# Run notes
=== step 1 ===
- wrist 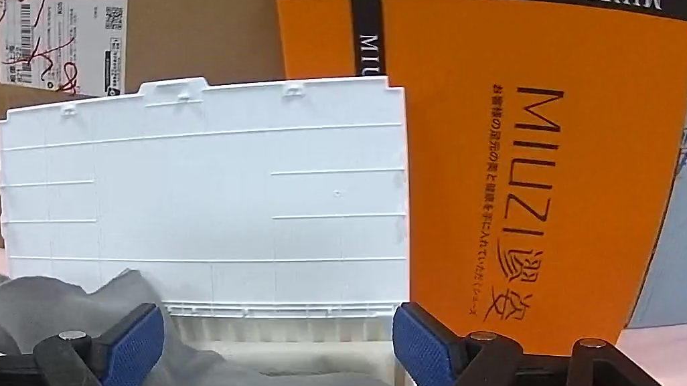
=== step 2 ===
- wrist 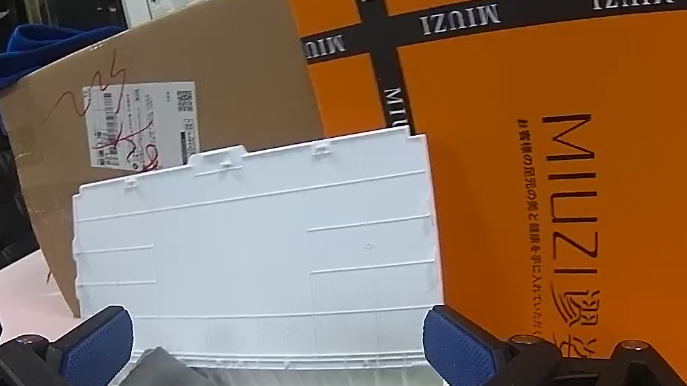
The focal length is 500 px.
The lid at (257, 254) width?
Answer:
Approx. 106 mm
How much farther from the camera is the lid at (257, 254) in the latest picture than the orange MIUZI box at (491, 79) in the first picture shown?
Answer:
32 mm
